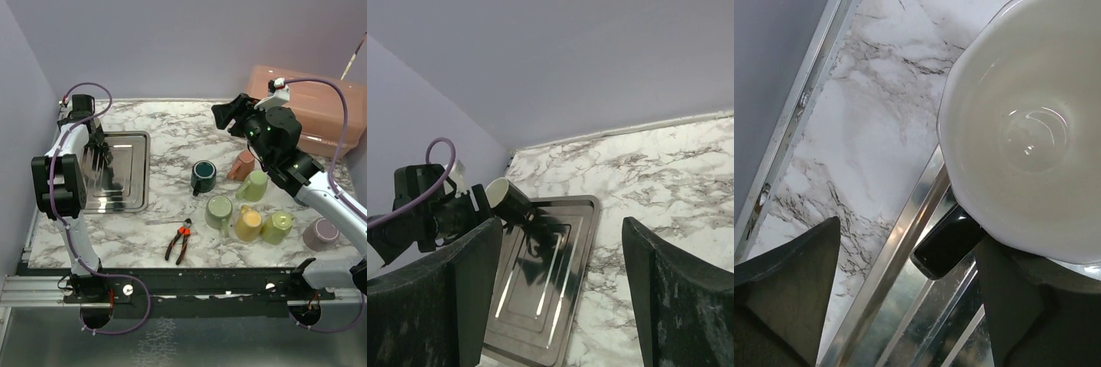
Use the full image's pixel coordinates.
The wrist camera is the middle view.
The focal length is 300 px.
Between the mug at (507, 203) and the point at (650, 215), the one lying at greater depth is the mug at (507, 203).
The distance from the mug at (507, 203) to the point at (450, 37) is 37cm.
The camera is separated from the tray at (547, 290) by 59cm.
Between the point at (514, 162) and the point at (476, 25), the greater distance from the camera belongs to the point at (514, 162).
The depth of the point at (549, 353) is 52cm.
